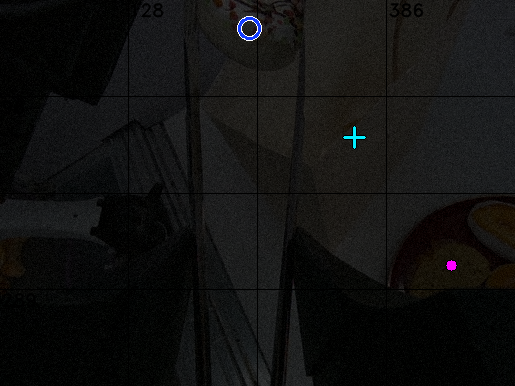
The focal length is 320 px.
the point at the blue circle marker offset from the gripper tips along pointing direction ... 3 inches.
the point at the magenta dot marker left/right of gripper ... Right.
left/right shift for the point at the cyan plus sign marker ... Right 3 inches.
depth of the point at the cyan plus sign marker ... 10 inches.
